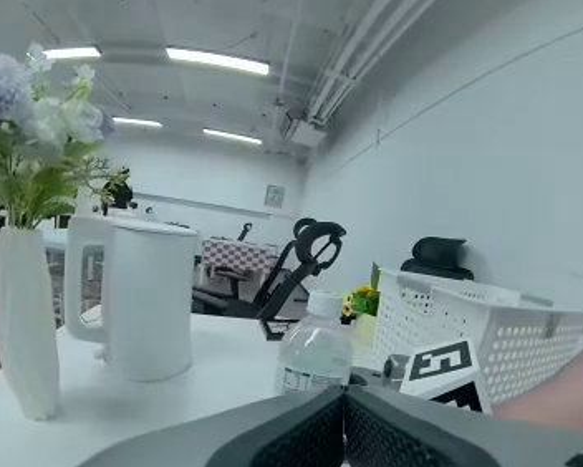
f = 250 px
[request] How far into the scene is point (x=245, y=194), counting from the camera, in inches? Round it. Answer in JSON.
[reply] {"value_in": 252}
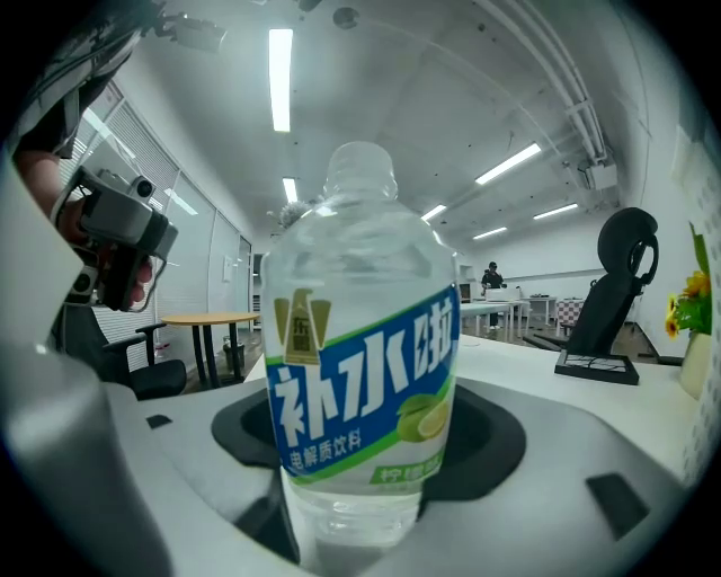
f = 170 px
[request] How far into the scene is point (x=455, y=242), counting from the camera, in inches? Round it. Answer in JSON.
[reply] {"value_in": 233}
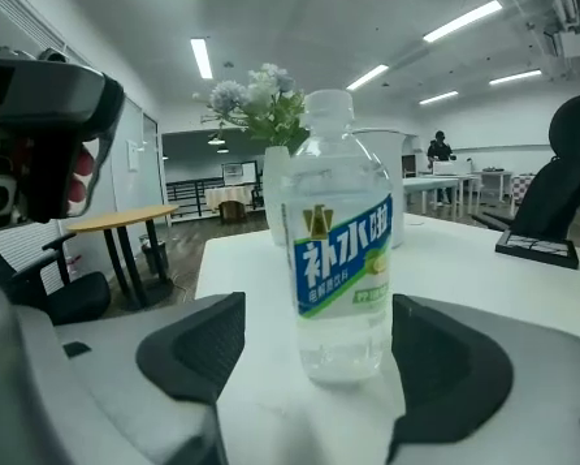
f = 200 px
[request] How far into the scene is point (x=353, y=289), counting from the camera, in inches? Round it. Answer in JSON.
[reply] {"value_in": 4}
